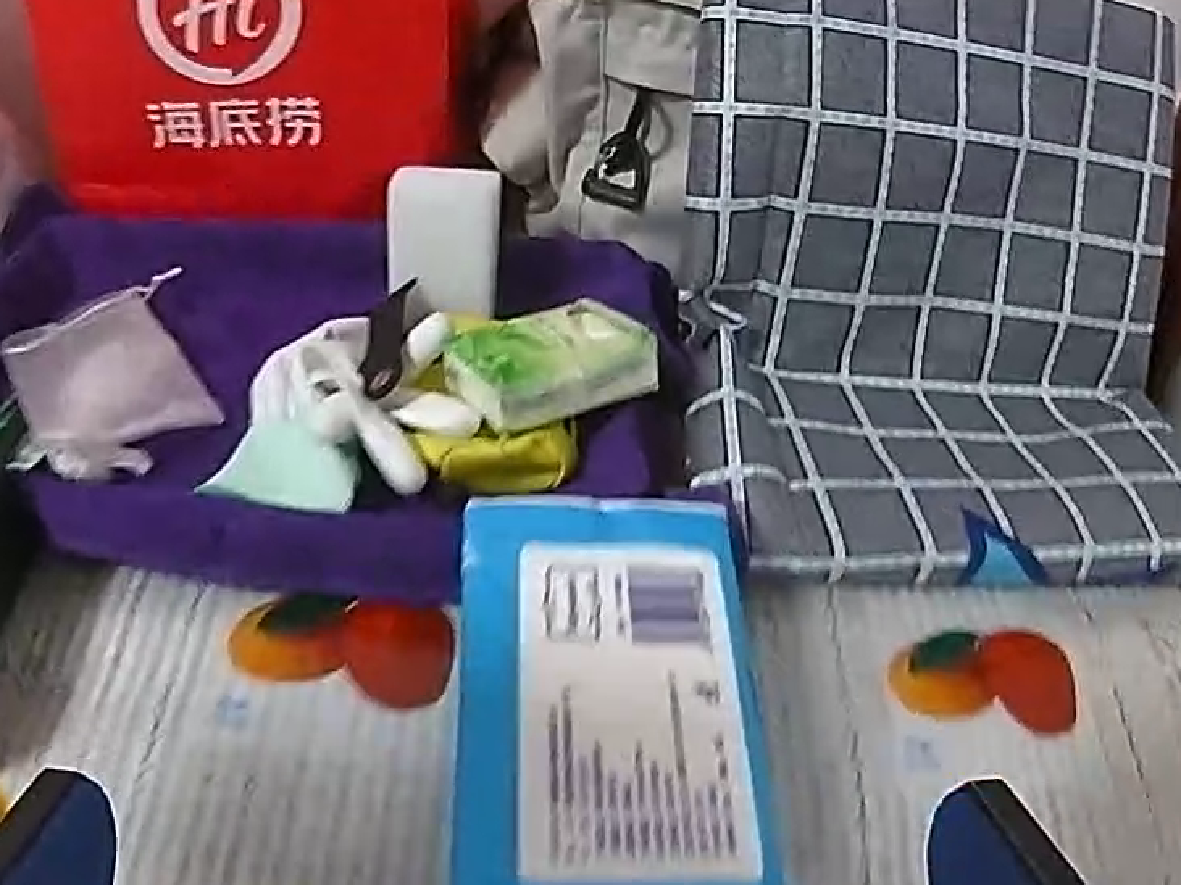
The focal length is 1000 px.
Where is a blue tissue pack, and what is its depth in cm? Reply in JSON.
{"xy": [607, 761], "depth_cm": 26.4}
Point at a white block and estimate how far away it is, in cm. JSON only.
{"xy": [447, 245], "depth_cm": 45.3}
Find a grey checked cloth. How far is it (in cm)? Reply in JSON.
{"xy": [938, 245], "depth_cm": 44.0}
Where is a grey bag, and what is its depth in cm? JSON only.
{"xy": [599, 100], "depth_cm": 48.2}
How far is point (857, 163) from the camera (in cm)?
41.7
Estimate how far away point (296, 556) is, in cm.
35.8
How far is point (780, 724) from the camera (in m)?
0.342
